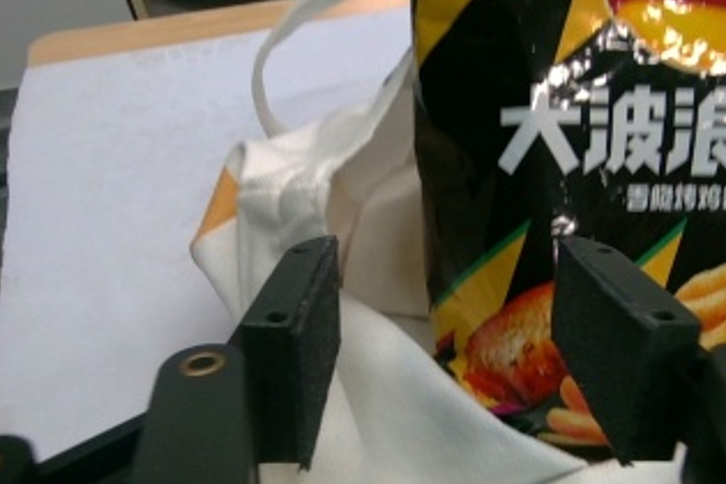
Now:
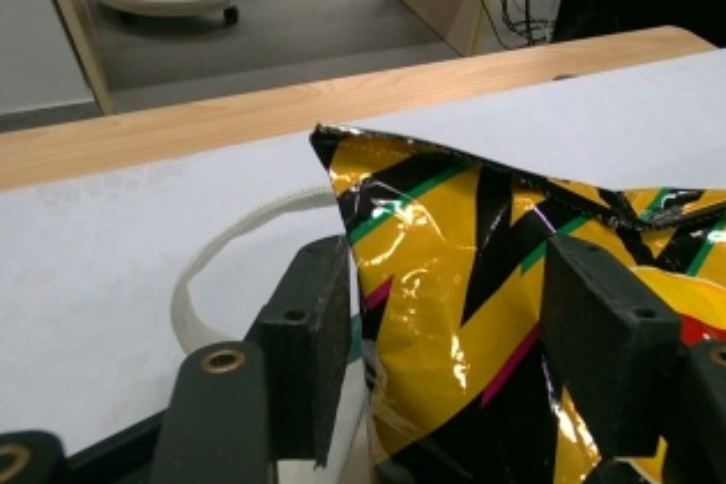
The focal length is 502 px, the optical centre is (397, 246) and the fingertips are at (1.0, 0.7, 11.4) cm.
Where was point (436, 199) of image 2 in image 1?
out of view
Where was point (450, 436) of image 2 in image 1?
[472, 19]
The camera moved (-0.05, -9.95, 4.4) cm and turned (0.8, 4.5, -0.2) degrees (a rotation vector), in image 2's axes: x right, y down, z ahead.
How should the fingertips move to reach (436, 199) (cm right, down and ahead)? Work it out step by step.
In image 1: out of view, so can't triangulate
Estimated depth ≈ 12.2 cm
Right of the camera = (x - centre x) * depth / focal length = (436 - 397) * 12.2 / 502 = 0.9 cm
Down from the camera = (y - centre y) * depth / focal length = (199 - 246) * 12.2 / 502 = -1.1 cm
Offset = (right, down, depth) - fingertips = (0.9, -1.1, 12.2) - (1.0, 0.7, 11.4) = (-0.1, -1.8, 0.8) cm
Between the fingers? maybe
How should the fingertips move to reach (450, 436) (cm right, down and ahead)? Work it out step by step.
In image 1: (472, 19)
Lens distortion: small
Corrected for the turn = (472, 19) rotated by (-0.8, -4.5, 0.2) degrees = (433, 29)
Disparity in y = 29 - 436 = -407 px
Pixels from centre = 29 - 246 = -217 px
Depth = (focal length * move down - pixels from centre * move ahead) / disparity = (502 * (-9.95) - (-217) * 4.4) / (-407) = (-4994.9 - (-954.8)) / (-407) = -4040.1 / (-407) = 9.9 cm
Right of the camera = (x - centre x) * depth / focal length = (450 - 397) * 9.9 / 502 = 1.0 cm
Down from the camera = (y - centre y) * depth / focal length = (436 - 246) * 9.9 / 502 = 3.7 cm
Offset = (right, down, depth) - fingertips = (1.0, 3.7, 9.9) - (1.0, 0.7, 11.4) = (0.0, 3.0, -1.5) cm
Between the fingers? no
